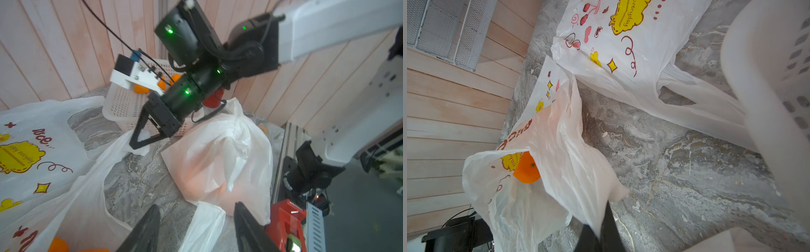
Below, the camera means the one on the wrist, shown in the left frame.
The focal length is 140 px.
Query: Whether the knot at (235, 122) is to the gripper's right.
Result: Yes.
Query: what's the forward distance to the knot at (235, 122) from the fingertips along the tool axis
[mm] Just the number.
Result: 210
